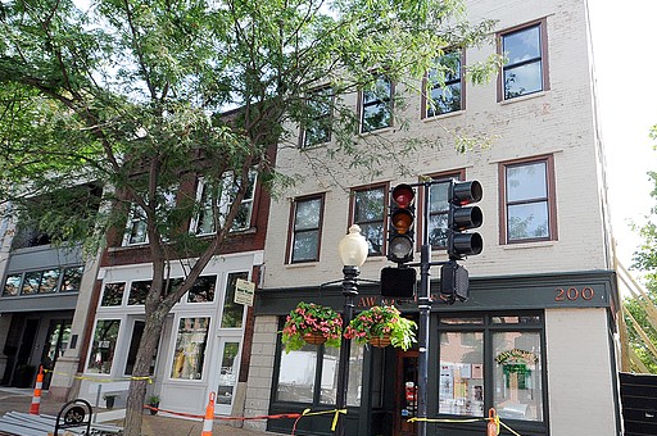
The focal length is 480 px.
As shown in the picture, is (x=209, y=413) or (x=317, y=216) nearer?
(x=209, y=413)

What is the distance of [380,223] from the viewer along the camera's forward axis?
12.2m

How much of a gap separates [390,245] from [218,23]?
579cm

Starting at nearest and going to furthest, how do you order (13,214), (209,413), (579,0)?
1. (209,413)
2. (579,0)
3. (13,214)

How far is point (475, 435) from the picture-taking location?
909cm

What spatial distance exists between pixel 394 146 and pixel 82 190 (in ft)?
24.4

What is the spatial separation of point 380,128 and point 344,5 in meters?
3.90

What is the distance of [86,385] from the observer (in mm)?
17120

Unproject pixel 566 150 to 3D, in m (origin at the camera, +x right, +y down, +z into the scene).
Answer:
(5.12, -1.45, 9.75)

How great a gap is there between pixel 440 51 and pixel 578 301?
554cm

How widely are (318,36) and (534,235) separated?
5.96 metres

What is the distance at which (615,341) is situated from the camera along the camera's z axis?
9.94 meters

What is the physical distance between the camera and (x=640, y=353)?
2986 centimetres

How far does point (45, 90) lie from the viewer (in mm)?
9386

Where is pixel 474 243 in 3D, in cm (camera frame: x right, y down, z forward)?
(176, 30, 554)

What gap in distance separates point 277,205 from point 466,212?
29.9ft

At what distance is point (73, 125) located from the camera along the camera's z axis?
848 centimetres

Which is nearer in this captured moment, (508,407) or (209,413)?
(209,413)

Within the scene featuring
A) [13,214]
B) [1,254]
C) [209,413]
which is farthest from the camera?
[1,254]

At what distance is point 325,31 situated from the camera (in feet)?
30.4

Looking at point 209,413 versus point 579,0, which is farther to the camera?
point 579,0

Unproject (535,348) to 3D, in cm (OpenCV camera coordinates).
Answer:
(414, 260, 897)

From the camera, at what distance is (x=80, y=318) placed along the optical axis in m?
18.9
